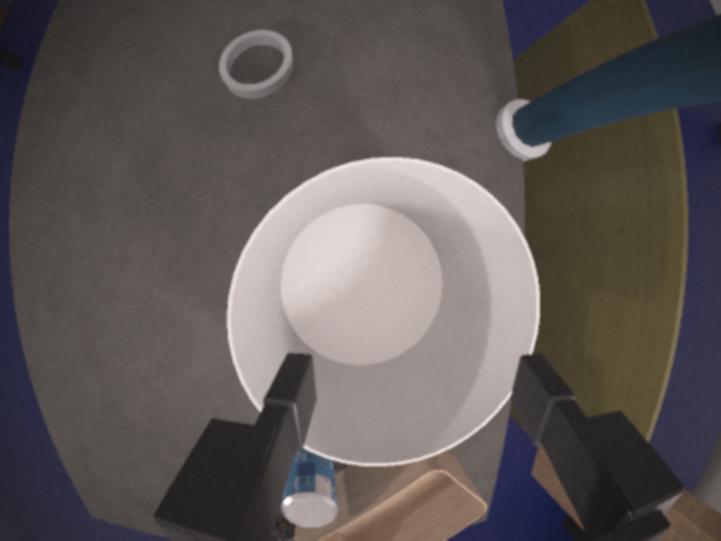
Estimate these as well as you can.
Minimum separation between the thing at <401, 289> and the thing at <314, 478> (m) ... 0.113
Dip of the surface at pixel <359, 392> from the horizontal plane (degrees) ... 86
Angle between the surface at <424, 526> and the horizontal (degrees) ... 90
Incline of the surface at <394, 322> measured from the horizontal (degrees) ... 0
